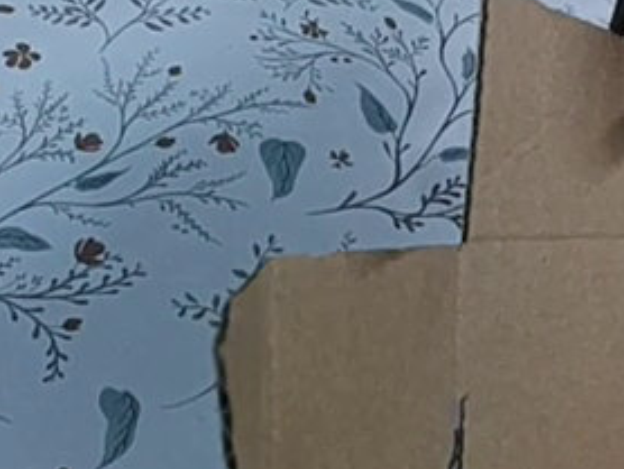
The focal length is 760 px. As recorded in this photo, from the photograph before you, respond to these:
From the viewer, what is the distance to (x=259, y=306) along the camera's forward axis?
12.3 centimetres

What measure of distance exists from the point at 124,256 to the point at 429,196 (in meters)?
0.13

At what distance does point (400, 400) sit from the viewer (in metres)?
0.14

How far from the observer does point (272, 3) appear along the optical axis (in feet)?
1.25

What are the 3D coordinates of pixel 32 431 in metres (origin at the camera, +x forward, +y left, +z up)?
(0.221, 0.087, -0.061)

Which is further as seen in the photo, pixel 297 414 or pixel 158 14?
pixel 158 14

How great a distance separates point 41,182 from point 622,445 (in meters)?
0.22

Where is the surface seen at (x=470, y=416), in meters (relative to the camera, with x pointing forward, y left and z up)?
(0.160, -0.035, -0.039)

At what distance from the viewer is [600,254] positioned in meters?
0.18

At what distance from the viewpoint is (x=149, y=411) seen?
9.28 inches

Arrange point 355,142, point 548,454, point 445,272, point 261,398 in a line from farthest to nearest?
point 355,142 > point 548,454 > point 445,272 > point 261,398

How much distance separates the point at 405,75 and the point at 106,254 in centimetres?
18.1

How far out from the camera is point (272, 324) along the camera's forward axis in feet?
0.40

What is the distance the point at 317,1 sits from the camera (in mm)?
393

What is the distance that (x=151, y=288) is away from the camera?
10.37 inches

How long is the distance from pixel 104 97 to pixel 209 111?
0.149 feet

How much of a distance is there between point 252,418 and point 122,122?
0.691ft

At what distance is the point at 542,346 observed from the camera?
174mm

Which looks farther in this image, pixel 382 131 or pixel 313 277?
pixel 382 131

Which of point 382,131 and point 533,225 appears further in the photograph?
point 382,131

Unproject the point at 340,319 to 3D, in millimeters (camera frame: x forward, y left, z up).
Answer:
(132, -5, -15)

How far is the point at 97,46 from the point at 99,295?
0.433 feet

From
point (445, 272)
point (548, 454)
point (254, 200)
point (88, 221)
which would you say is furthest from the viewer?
point (254, 200)
